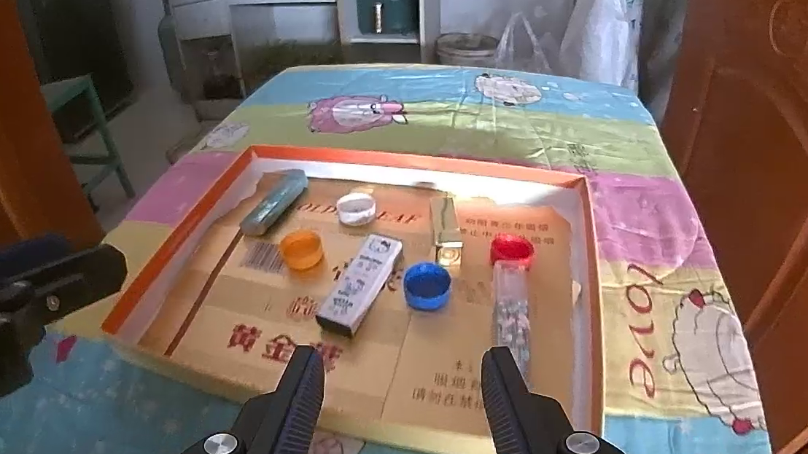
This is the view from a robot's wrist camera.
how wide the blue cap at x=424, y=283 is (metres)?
around 0.030 metres
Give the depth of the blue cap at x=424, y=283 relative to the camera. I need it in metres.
around 0.290 metres
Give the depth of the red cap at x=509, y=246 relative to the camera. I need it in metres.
around 0.311 metres
